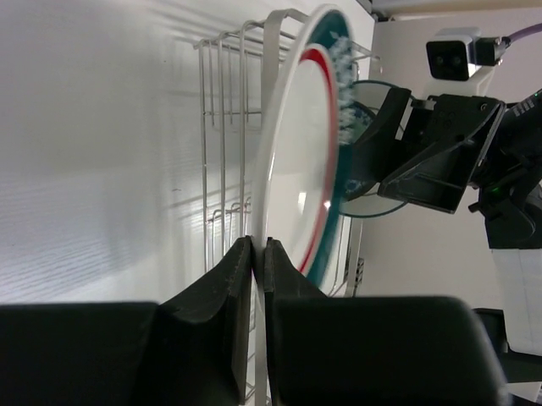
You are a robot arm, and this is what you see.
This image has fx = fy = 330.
Of pixel [98, 80] and pixel [146, 144], the one nearer the lens is pixel [98, 80].
From the lens, pixel [323, 169] is about 273 millimeters away.
Looking at pixel [364, 138] and pixel [529, 24], the camera sits closer to pixel [364, 138].
